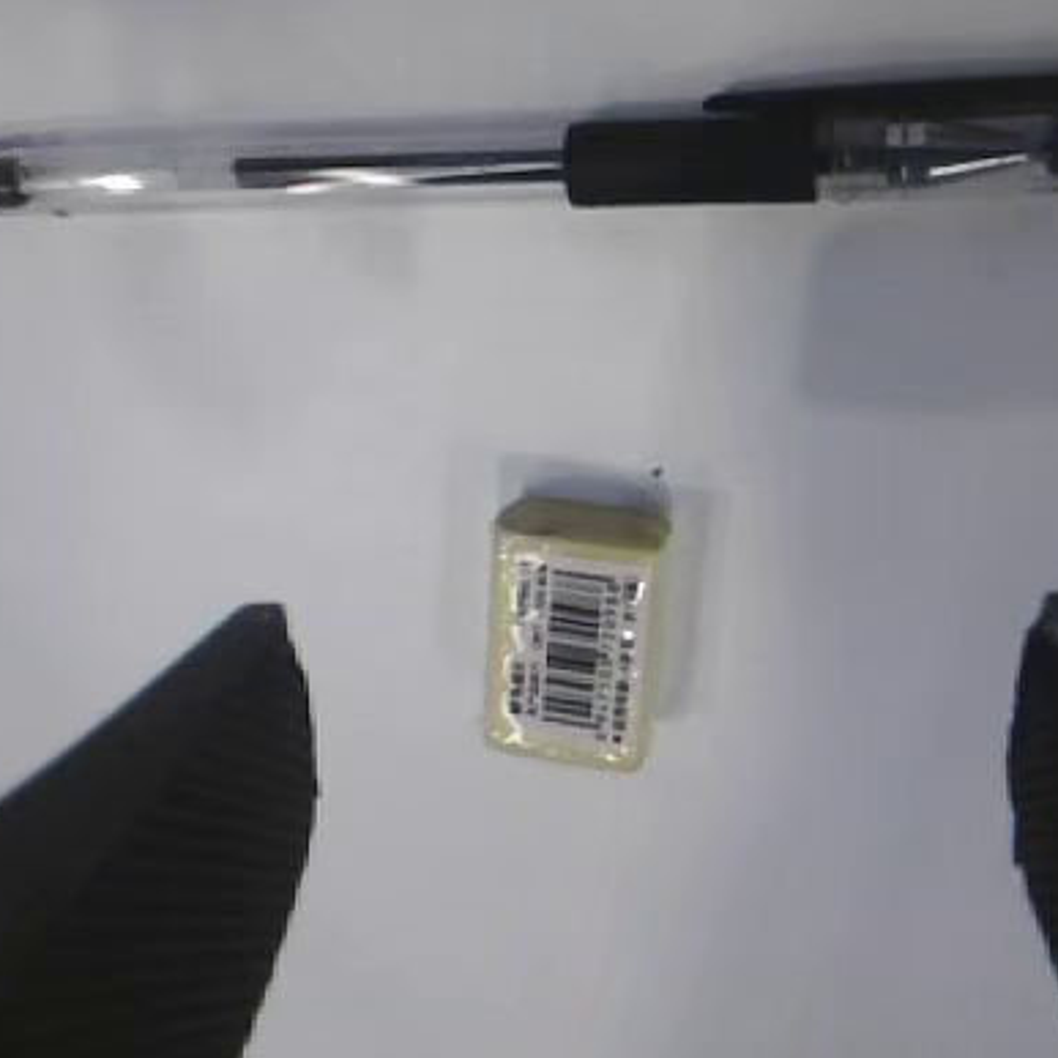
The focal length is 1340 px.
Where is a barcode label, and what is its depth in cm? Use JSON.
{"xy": [583, 611], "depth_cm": 17.1}
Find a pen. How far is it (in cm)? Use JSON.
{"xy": [1021, 132], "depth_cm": 15.1}
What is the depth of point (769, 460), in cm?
17.4
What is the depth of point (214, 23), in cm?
17.0
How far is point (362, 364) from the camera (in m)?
0.180
